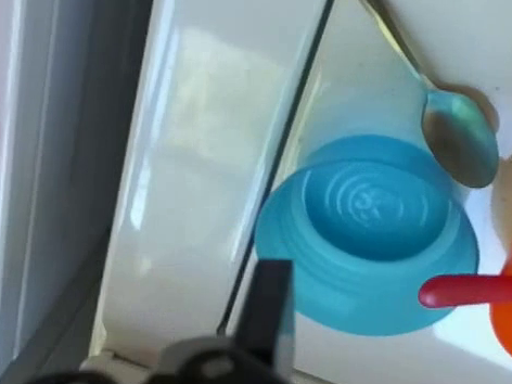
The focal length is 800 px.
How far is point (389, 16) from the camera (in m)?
0.382
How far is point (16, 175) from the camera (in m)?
0.505
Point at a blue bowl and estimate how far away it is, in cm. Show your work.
Location: (365, 219)
Endpoints: (309, 155), (430, 323)
Apparent span = √((430 - 309)² + (323 - 155)²) = 207 px
Real span ≈ 12.1 cm
Distance from the camera = focal length × real span / apparent span = 800 × 12.1 / 207 = 46.8 cm
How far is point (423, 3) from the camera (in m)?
0.375
